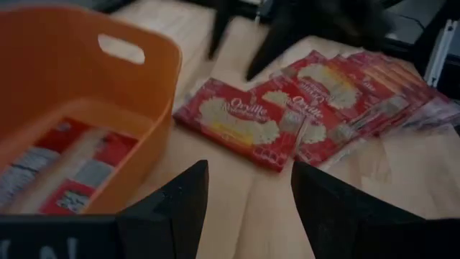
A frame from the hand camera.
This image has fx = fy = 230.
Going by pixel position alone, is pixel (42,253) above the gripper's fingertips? no
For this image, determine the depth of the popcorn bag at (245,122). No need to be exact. roughly 311mm
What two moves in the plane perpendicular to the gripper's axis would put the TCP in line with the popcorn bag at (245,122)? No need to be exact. right by 7mm and down by 39mm
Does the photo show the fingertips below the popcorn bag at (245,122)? yes
